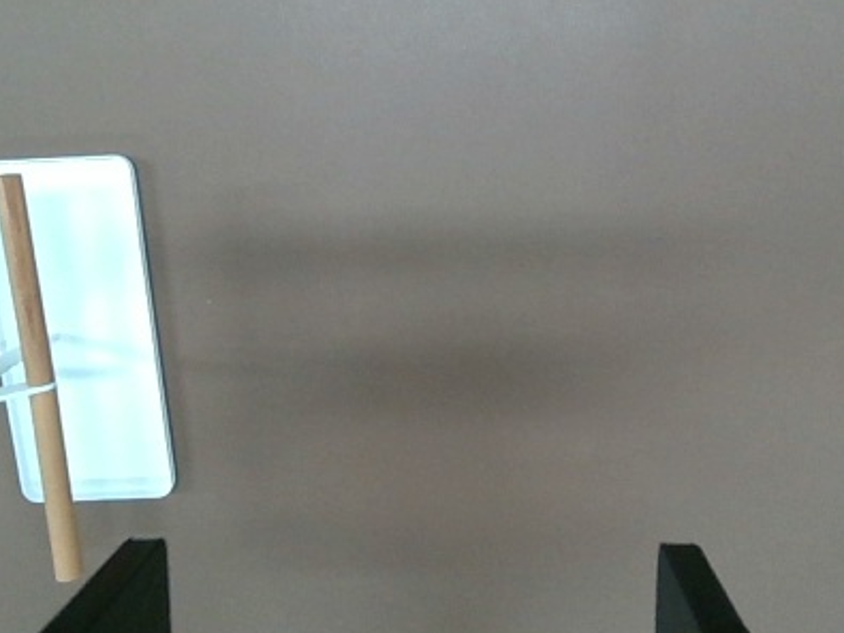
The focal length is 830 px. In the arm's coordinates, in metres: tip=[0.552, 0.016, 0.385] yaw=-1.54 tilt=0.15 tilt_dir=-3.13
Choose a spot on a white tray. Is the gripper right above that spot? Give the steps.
White tray: pixel (84, 199)
Where the gripper would land: (453, 200)
Offset right in the image: about -0.239 m
Offset up in the image: about 0.007 m
Image right, in the arm's axes = (cos(yaw), sin(yaw)) = (cos(-1.54), sin(-1.54)) = (0.031, -1.000)
Image up, in the arm's axes = (-sin(yaw), cos(yaw)) = (1.000, 0.031)
Move = offset right * image right + offset up * image up = -0.239 * (0.031, -1.000) + 0.007 * (1.000, 0.031) = (0.000, 0.239) m
New position = tip + move = (0.552, 0.016) + (0.000, 0.239) = (0.552, 0.255) m
Length of the move = sqrt(0.000^2 + 0.239^2) = 0.239 m
Lined up (within 0.02 m)? 0.239 >= 0.02, so no
